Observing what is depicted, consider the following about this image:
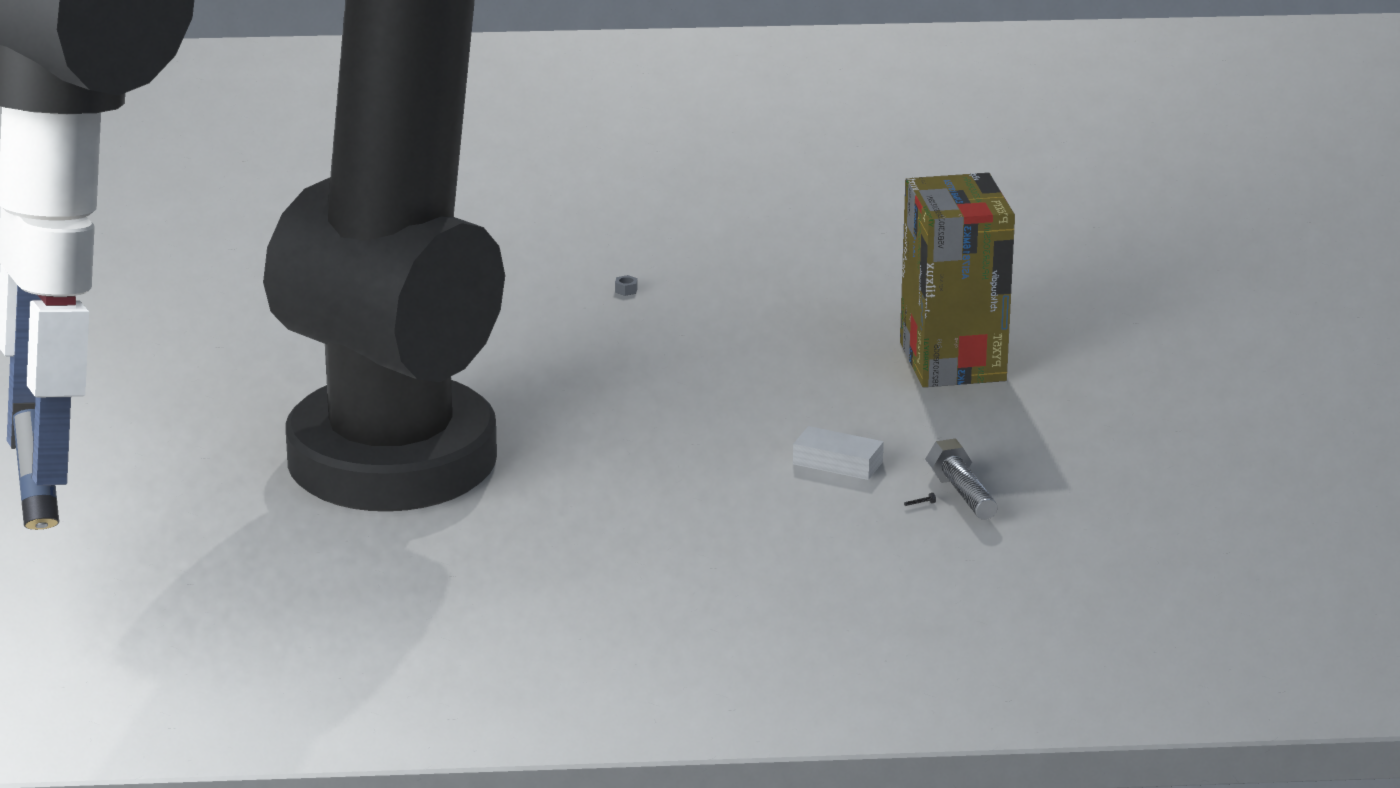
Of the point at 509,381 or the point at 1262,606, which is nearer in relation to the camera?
the point at 1262,606

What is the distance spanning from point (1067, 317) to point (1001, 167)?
0.896ft

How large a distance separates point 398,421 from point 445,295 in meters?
0.098

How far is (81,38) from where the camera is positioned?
1.929 m

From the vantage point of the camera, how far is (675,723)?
6.729ft

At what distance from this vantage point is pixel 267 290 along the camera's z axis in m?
2.266

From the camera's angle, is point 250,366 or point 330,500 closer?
point 330,500

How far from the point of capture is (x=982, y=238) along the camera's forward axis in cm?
238.7

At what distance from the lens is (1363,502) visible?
2.291 metres

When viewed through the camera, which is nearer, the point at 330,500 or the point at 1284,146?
the point at 330,500

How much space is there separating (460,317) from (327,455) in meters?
0.129

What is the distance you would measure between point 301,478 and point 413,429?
83 millimetres

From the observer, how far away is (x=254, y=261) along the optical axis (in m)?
2.615

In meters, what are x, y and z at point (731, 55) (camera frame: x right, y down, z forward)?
(0.027, -0.294, 2.985)

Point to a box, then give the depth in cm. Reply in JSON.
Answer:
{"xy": [956, 279], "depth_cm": 239.8}

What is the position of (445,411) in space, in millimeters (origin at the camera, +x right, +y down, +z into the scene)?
(-170, 12, 2299)

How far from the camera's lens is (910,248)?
95.95 inches

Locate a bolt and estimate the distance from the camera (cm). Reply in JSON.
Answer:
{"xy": [961, 476], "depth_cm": 228.2}

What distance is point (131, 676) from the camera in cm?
209.5
